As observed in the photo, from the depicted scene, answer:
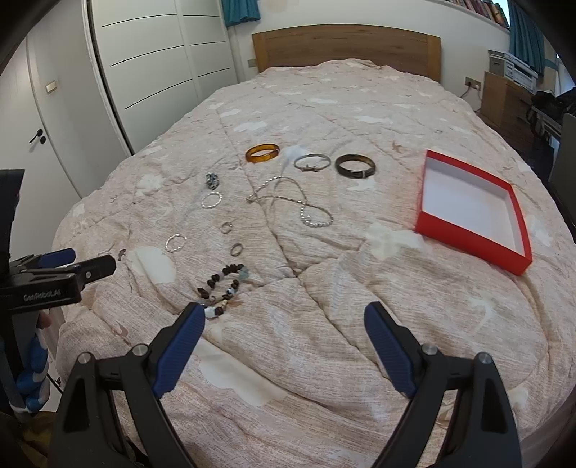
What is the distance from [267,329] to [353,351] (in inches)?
3.45

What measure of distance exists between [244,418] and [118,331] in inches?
6.65

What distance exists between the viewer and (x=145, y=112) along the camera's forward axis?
0.936m

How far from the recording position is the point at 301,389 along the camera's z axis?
0.166 m

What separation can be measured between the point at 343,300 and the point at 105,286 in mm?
318

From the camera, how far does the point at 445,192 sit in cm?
30.9

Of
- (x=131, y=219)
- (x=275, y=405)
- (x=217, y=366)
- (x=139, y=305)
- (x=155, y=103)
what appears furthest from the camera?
(x=155, y=103)

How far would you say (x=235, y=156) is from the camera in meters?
0.460

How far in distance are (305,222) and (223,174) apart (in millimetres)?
221

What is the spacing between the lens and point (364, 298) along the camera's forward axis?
21.0 cm

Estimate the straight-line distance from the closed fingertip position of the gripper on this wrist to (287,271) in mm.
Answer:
135

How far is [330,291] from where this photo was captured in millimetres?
223

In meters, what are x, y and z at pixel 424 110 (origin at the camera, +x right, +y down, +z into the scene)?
(0.566, -0.535, 0.643)

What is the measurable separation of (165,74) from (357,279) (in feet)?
5.162

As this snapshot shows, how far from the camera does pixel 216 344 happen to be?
0.211m

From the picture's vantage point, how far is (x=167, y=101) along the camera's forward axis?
1.060m

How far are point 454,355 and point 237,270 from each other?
0.890 ft

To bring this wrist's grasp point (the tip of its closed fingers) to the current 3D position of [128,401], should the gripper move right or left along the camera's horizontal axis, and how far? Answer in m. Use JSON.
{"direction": "left", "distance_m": 0.048}

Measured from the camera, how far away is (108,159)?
930mm

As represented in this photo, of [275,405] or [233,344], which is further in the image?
[233,344]

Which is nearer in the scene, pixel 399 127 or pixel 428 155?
pixel 428 155

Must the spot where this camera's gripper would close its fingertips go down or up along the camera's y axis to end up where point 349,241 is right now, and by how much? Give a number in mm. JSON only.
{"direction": "up", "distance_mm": 39}

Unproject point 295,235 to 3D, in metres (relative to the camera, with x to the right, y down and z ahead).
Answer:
(0.013, -0.010, 0.287)

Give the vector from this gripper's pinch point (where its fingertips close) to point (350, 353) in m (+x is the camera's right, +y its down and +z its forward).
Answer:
(0.059, 0.066, 0.051)

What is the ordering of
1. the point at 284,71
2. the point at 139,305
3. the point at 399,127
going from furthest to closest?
the point at 284,71 > the point at 399,127 > the point at 139,305

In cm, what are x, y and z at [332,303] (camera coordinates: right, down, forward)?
(4.8, 6.1, 21.4)

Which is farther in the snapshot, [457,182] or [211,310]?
[457,182]
